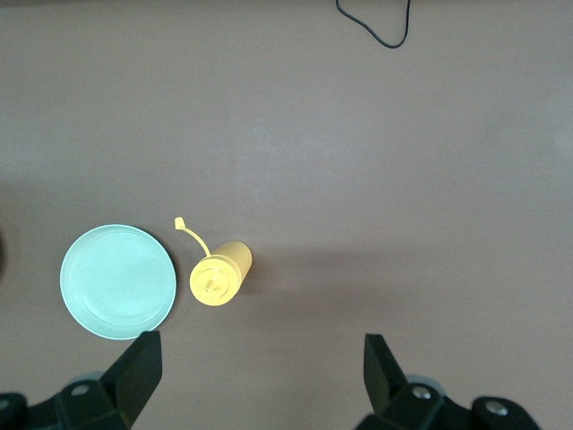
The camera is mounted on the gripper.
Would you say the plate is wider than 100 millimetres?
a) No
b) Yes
b
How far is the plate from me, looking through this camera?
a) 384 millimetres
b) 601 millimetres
b
